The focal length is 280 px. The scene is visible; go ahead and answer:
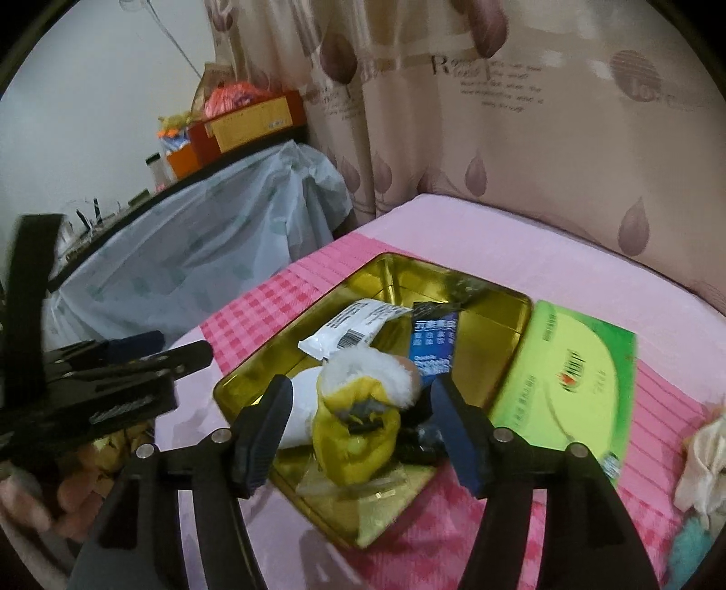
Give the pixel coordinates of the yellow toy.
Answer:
(359, 427)

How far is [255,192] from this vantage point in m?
0.693

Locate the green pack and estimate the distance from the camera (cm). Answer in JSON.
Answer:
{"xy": [572, 363], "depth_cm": 15.5}

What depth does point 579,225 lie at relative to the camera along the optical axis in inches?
12.58

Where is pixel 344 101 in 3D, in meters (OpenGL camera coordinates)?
(-0.033, 0.416, -0.449)

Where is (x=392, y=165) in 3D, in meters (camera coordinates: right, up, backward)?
(0.061, 0.275, -0.484)

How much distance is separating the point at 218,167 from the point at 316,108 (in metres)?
0.320

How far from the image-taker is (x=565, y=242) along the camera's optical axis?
1.182ft

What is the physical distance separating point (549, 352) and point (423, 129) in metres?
0.475

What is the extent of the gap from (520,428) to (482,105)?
45.6 cm

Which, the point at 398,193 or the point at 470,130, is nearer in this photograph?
the point at 470,130

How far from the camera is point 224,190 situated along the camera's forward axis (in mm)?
646

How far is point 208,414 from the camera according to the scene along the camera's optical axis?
9.80 inches

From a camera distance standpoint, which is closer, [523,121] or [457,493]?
[457,493]

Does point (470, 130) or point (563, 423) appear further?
point (470, 130)

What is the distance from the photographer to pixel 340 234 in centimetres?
92.6

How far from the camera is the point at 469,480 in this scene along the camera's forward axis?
0.206 ft

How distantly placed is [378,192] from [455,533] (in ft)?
1.844

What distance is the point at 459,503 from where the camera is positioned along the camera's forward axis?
15.5cm

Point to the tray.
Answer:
(490,327)
